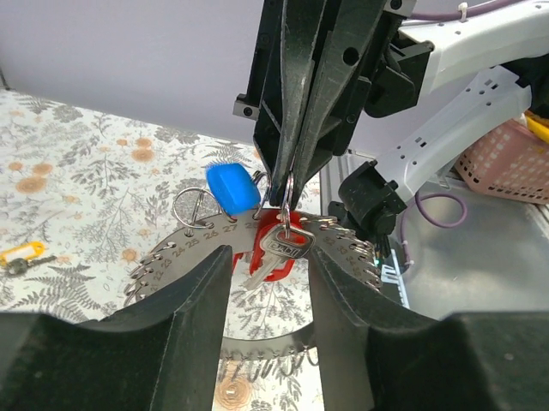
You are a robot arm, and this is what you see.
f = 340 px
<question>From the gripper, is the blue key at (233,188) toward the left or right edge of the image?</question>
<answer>left</answer>
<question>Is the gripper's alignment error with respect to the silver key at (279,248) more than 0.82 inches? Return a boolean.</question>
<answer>false</answer>
